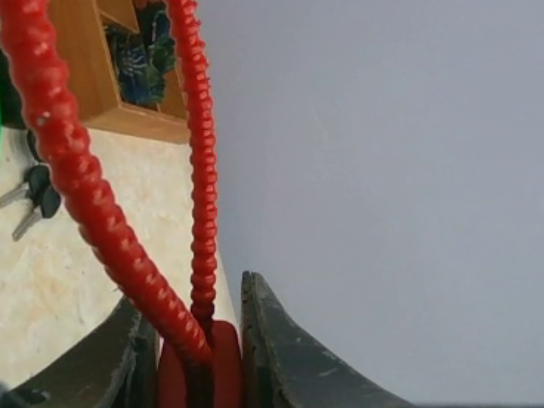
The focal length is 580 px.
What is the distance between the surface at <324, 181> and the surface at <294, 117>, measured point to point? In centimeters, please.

9.7 cm

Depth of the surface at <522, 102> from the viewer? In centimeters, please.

74.9 cm

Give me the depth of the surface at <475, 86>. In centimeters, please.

76.2 cm

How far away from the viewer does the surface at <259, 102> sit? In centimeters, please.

82.1 cm

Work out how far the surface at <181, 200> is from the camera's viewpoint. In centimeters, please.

68.9 cm

